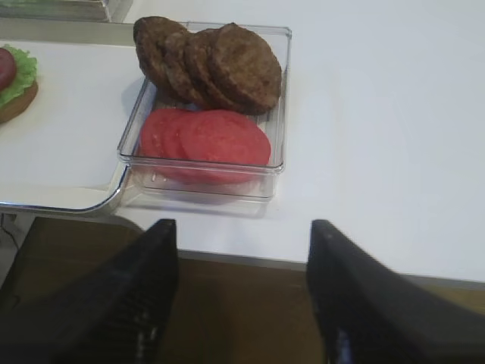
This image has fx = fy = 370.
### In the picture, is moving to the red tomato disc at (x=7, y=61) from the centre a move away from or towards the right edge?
away from

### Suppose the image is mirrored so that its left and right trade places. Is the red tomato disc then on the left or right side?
right

